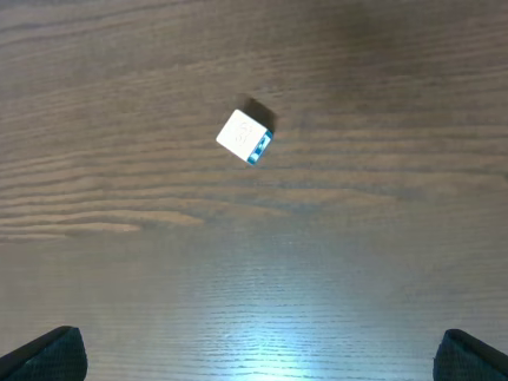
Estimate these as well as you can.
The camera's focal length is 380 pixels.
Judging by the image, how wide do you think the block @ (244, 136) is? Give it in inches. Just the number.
1.5
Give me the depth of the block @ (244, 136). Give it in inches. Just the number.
11.7
